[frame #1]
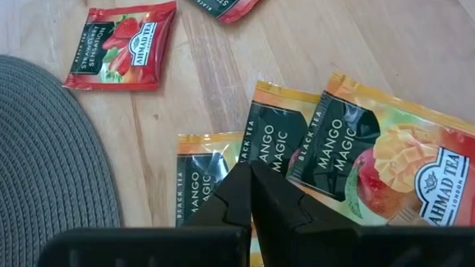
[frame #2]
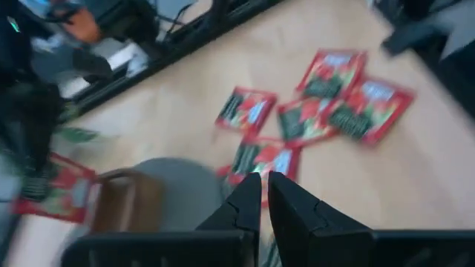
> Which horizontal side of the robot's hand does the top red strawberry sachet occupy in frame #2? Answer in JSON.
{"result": "right"}
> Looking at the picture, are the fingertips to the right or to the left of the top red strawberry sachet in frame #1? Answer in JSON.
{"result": "right"}
